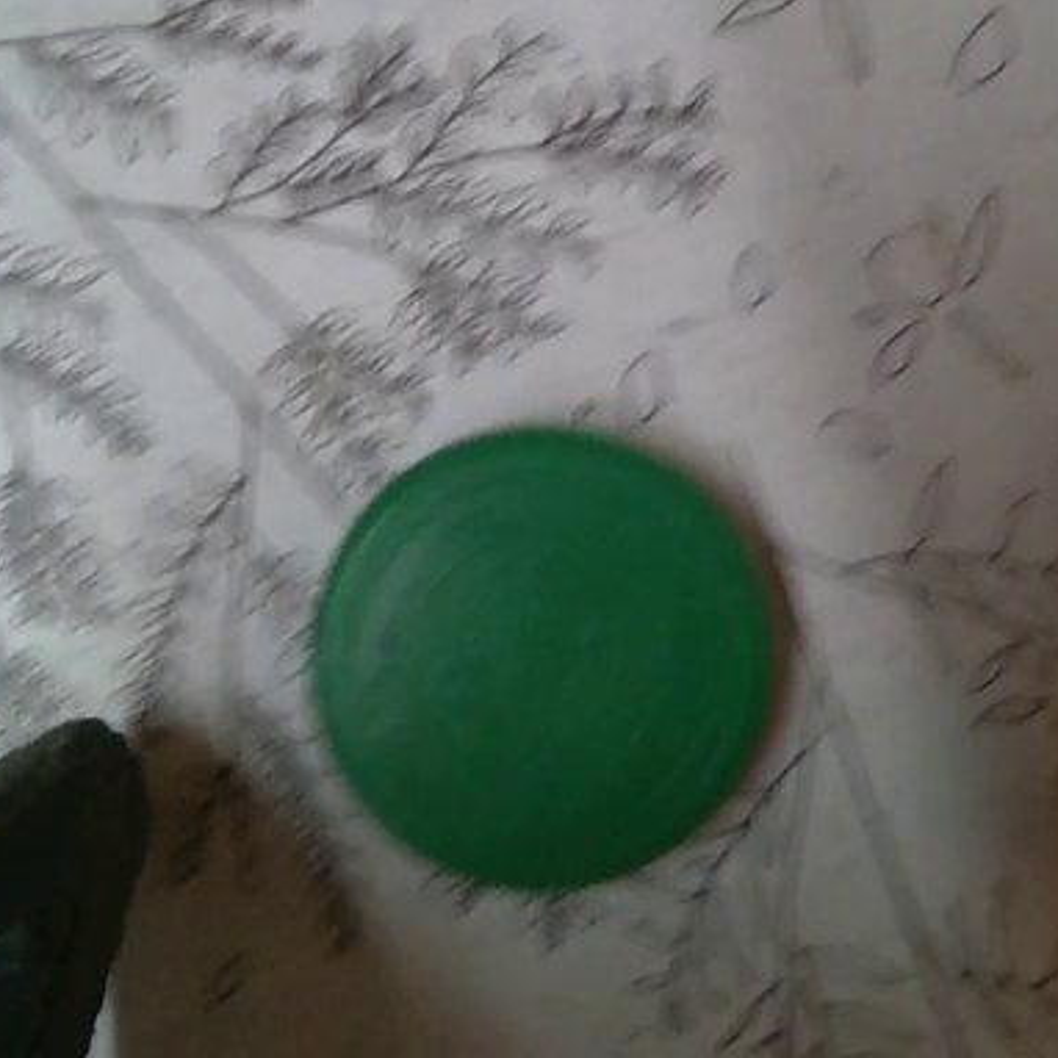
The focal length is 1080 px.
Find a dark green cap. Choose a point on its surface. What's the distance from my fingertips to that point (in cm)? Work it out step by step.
Where the fingertips would meet: pixel (611, 764), depth ≈ 9.6 cm
Dark green cap: pixel (544, 657), depth ≈ 9.7 cm
Ahead = object depth - fingertip depth = 9.7 - 9.6 = 0.1 cm
Right of the fingertips ≈ -0.6 cm
Down from the fingertips ≈ -0.9 cm
Distance = √(ahead² + right² + down²) = √(0.1² + (-0.6)² + (-0.9)²) = 1.1 cm
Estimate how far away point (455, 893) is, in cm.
9.8
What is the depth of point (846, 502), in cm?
10.3
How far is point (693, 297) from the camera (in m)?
0.105
